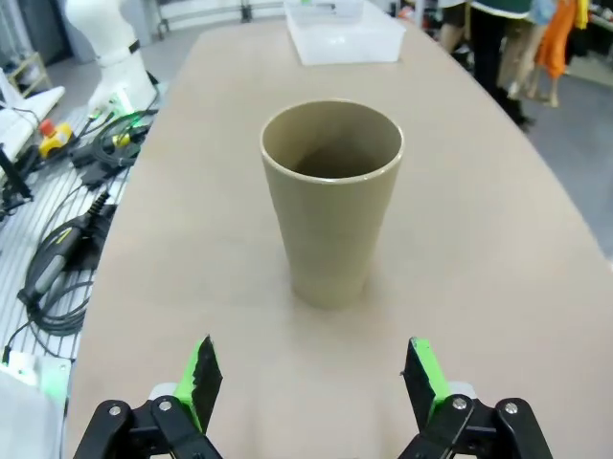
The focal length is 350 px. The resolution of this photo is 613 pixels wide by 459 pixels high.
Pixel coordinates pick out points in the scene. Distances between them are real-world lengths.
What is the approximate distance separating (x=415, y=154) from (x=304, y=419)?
34.1 cm

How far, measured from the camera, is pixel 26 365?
1.218 ft

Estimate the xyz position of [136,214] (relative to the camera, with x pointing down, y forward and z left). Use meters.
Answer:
(-0.030, 0.377, 0.208)

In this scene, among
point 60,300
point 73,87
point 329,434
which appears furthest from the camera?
point 73,87

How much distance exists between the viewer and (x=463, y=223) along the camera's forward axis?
355 millimetres

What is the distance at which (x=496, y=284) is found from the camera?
0.305 metres

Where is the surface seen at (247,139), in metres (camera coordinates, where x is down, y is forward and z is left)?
(-0.139, 0.459, 0.088)

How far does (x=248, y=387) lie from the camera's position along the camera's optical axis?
0.840 ft

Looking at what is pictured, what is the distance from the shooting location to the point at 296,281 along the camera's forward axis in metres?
0.289

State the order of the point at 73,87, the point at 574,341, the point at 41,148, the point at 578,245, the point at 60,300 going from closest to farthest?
the point at 574,341
the point at 578,245
the point at 60,300
the point at 41,148
the point at 73,87

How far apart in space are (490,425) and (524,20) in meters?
2.299

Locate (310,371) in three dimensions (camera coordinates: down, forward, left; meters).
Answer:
(0.105, 0.264, 0.001)

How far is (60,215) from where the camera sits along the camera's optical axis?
58.4 centimetres

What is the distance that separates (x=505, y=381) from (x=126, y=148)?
0.794 metres

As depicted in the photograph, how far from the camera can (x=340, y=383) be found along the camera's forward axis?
0.841 ft

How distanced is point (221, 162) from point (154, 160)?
0.104 m

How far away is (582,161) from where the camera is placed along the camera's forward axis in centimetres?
178.7

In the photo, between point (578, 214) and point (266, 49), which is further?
point (266, 49)

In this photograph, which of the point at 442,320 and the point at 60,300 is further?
the point at 60,300

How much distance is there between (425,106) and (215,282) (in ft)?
1.366

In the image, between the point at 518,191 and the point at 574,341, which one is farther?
the point at 518,191

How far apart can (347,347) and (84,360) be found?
9.62 inches

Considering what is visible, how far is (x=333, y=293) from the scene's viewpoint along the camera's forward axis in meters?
0.274
